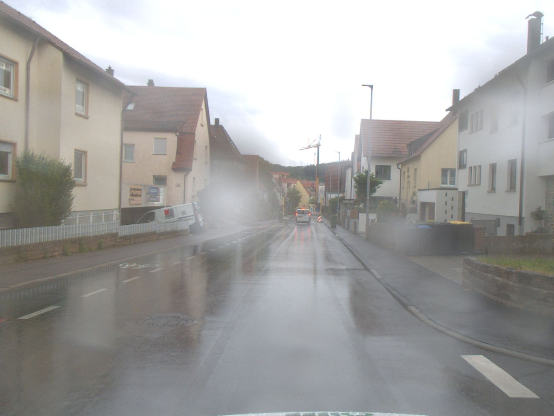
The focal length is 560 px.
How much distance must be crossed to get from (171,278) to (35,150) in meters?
21.5

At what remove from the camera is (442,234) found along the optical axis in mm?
18510

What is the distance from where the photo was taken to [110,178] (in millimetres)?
27555

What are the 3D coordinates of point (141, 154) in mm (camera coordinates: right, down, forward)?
(-10244, -3852, 42716)

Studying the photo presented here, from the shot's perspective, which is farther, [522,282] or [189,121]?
[189,121]

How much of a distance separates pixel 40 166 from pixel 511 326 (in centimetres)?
1769

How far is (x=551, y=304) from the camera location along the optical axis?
7.57 m

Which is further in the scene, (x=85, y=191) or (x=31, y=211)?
(x=85, y=191)

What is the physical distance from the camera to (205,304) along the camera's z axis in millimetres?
8847

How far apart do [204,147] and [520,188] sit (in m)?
30.6

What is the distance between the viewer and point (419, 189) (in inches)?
1511

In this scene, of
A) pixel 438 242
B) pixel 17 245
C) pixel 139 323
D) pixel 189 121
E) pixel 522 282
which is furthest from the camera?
pixel 189 121

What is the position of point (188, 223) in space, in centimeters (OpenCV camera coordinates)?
(-503, 82, 3198)

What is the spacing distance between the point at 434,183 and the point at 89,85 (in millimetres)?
25325

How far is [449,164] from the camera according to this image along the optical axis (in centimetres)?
4029

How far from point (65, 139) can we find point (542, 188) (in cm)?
1899

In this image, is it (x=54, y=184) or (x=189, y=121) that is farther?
(x=189, y=121)

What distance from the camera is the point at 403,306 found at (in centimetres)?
923

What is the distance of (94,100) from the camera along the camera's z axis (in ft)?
83.3

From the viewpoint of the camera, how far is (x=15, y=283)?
10624mm

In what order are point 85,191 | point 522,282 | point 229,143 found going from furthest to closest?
1. point 229,143
2. point 85,191
3. point 522,282

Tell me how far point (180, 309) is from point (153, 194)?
85.3 ft

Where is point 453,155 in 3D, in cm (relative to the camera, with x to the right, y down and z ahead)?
(1284, -367, 4017)
